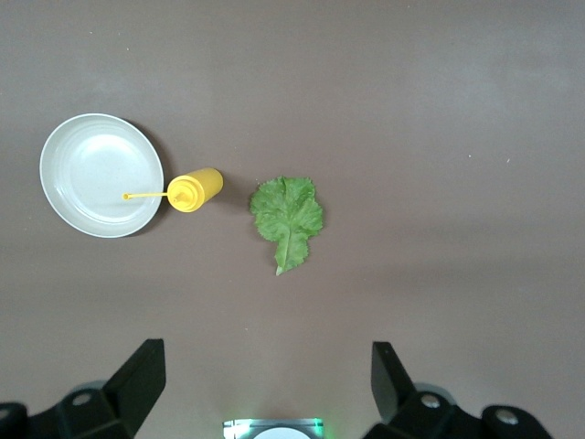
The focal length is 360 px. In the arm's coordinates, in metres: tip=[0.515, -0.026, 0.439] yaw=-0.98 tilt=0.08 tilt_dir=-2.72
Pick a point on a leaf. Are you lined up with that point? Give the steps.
Leaf: at (287, 212)
Spot straight below the gripper: (288, 208)
Error right in the picture ≈ -0.002 m
Error up in the picture ≈ -0.007 m
Picture right, in the arm's axes = (cos(yaw), sin(yaw)) = (cos(-0.98), sin(-0.98)) = (0.557, -0.830)
Picture up, in the arm's axes = (-sin(yaw), cos(yaw)) = (0.830, 0.557)
Move = error right × picture right + error up × picture up = -0.002 × (0.557, -0.830) + (-0.007) × (0.830, 0.557) = (-0.007, -0.002) m
New position = tip + move = (0.515, -0.026) + (-0.007, -0.002) = (0.508, -0.028) m
Distance to move = √((-0.007)² + (-0.002)²) = 0.007 m
Lined up (within 0.02 m)? 0.007 < 0.02, so yes
